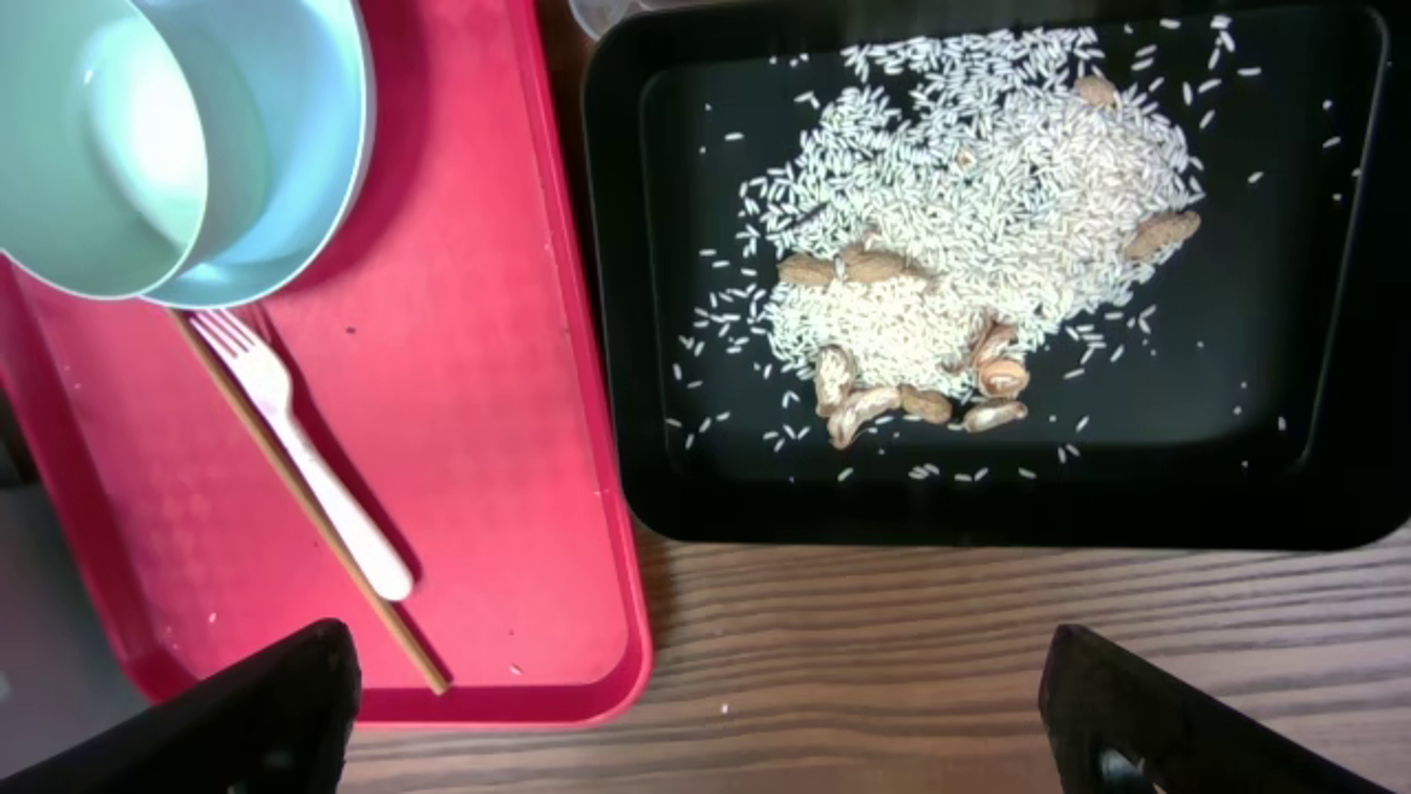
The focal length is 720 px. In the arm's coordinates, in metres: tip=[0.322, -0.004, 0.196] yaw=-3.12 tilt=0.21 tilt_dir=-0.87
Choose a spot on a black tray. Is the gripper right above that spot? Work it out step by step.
Black tray: pixel (1282, 290)
Spot straight below the gripper: (768, 352)
Offset right in the picture: about 0.182 m
Offset up in the picture: about 0.030 m
Picture right, in the arm's axes = (cos(yaw), sin(yaw)) = (cos(-3.12), sin(-3.12)) = (-1.000, -0.022)
Picture up, in the arm's axes = (-sin(yaw), cos(yaw)) = (0.022, -1.000)
Move = offset right * picture right + offset up * picture up = 0.182 * (-1.000, -0.022) + 0.030 * (0.022, -1.000) = (-0.181, -0.034) m
New position = tip + move = (0.322, -0.004) + (-0.181, -0.034) = (0.141, -0.038) m
Distance to move = sqrt((-0.181)^2 + (-0.034)^2) = 0.184 m
Lined up (within 0.02 m)? 0.184 >= 0.02, so no
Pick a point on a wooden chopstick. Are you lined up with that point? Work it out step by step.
Wooden chopstick: pixel (232, 393)
Spot straight below the gripper: (768, 352)
Offset right in the picture: about -0.247 m
Offset up in the picture: about -0.029 m
Picture right, in the arm's axes = (cos(yaw), sin(yaw)) = (cos(-3.12), sin(-3.12)) = (-1.000, -0.022)
Picture up, in the arm's axes = (-sin(yaw), cos(yaw)) = (0.022, -1.000)
Move = offset right * picture right + offset up * picture up = -0.247 * (-1.000, -0.022) + (-0.029) * (0.022, -1.000) = (0.246, 0.034) m
New position = tip + move = (0.322, -0.004) + (0.246, 0.034) = (0.568, 0.030) m
Distance to move = sqrt(0.246^2 + 0.034^2) = 0.248 m
Lined up (within 0.02 m)? 0.248 >= 0.02, so no
